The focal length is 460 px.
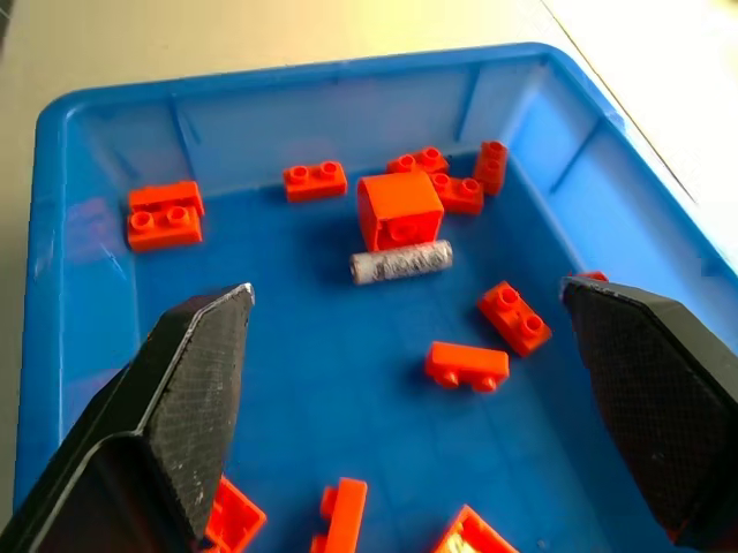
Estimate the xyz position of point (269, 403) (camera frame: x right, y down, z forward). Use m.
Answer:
(-0.036, 0.049, 0.176)

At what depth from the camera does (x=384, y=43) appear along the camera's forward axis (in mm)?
329

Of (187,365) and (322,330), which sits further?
(322,330)

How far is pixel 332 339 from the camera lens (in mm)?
194

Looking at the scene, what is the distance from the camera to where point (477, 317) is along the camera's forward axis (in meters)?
0.203

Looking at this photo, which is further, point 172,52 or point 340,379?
point 172,52

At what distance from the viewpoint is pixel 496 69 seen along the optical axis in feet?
0.727

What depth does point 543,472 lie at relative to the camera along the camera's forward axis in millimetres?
167

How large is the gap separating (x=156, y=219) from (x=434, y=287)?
130mm

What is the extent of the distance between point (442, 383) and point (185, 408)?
129 mm

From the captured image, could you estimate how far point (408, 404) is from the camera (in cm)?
17.9

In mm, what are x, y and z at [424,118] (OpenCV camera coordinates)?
(31, -80, 231)

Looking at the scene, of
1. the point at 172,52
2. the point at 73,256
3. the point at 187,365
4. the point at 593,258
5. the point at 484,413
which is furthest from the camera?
the point at 172,52

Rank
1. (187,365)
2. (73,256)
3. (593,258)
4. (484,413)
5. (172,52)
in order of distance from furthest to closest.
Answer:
(172,52) > (593,258) > (484,413) > (73,256) > (187,365)

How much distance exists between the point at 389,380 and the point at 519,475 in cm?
5.9

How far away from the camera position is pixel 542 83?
9.08 inches

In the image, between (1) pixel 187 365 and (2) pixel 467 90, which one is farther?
(2) pixel 467 90

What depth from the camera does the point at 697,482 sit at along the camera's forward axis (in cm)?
6.0

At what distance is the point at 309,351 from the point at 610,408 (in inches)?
5.02

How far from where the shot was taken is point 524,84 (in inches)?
9.16

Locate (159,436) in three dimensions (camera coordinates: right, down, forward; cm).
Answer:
(-2.6, 2.0, 5.7)

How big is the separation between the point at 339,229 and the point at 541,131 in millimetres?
120

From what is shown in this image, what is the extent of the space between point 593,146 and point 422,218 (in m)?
0.092
